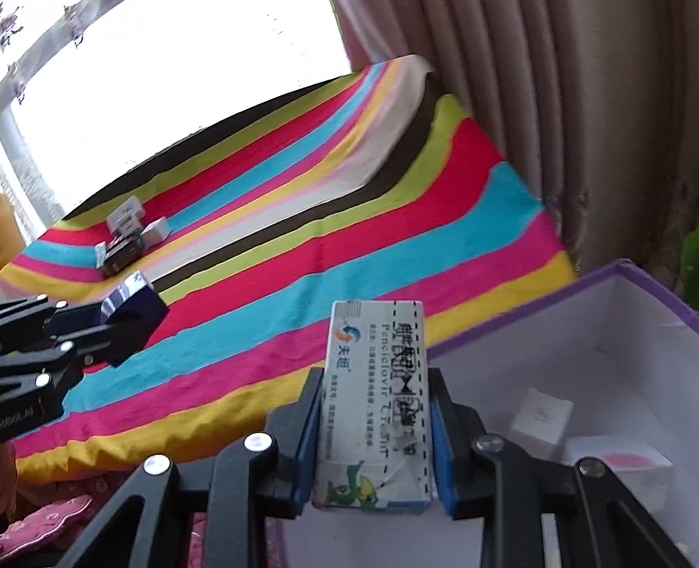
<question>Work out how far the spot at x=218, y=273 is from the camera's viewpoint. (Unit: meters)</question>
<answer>Roughly 0.422 meters.</answer>
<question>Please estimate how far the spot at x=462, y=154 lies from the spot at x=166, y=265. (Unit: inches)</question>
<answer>Roughly 18.5 inches in a straight line.</answer>
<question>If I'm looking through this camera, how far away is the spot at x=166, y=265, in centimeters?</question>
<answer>That's 51.6 centimeters.</answer>
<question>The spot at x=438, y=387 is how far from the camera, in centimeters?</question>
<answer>It's 10.6 centimeters away.</answer>
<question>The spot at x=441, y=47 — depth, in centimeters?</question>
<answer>Somewhere near 47.3 centimeters.</answer>
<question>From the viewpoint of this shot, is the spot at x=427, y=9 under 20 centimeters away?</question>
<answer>no</answer>
